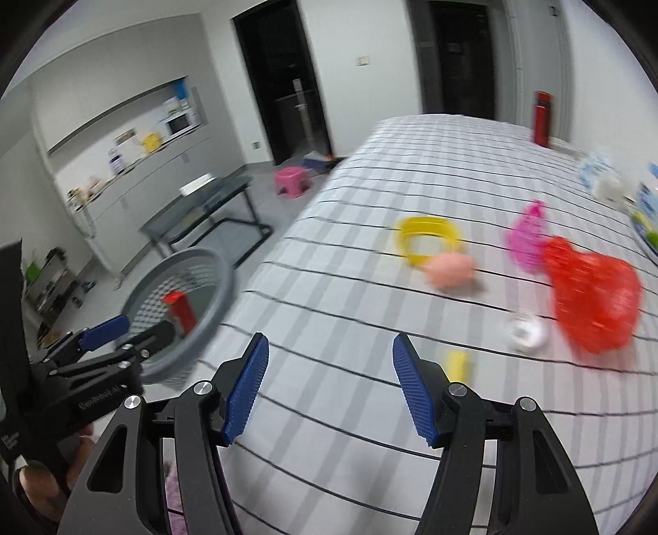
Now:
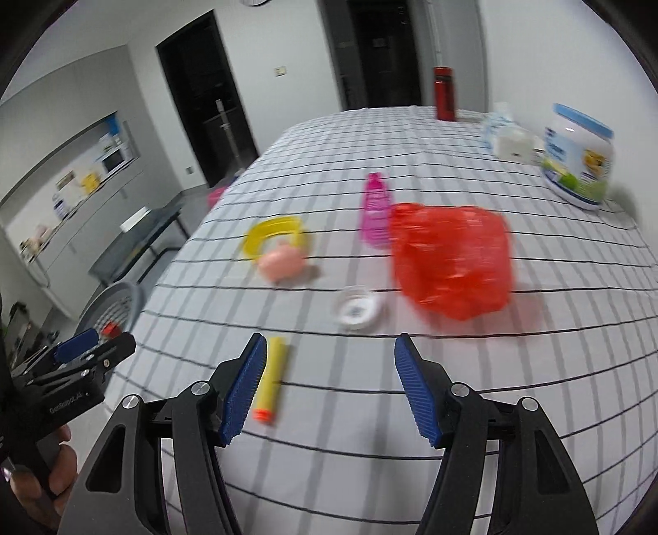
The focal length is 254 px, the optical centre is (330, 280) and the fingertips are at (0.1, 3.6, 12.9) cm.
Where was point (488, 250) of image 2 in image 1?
[628, 300]
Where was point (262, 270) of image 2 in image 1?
[425, 272]
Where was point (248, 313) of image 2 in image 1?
[411, 319]
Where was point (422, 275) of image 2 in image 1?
[579, 311]
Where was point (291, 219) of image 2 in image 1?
[442, 222]
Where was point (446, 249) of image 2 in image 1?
[598, 291]
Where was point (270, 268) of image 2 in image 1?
[445, 274]
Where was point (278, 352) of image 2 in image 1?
[462, 368]
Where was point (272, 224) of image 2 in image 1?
[421, 222]
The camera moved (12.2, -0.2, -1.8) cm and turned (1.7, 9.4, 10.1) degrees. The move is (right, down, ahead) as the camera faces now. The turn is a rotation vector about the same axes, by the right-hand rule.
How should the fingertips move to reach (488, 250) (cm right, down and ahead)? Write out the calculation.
Same point in image 1: (628, 300)
Lens distortion: too large to triangulate
Depth by eye ≈ 14.6 cm
Right of the camera ≈ 10.6 cm
Down from the camera ≈ -2.1 cm
From the fingertips = (right, down, depth) - fingertips = (10.6, -2.1, 14.6) - (0.1, 3.6, 12.9) = (10.5, -5.7, 1.7) cm
Is that point where the fingertips would close? no
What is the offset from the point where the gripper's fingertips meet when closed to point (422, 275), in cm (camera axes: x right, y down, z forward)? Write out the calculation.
Same point in image 1: (579, 311)
Lens distortion: too large to triangulate
Depth by eye ≈ 16.4 cm
Right of the camera ≈ 6.2 cm
Down from the camera ≈ -0.4 cm
From the fingertips = (right, down, depth) - fingertips = (6.2, -0.4, 16.4) - (0.1, 3.6, 12.9) = (6.1, -4.0, 3.5) cm
Is that point where the fingertips would close? no
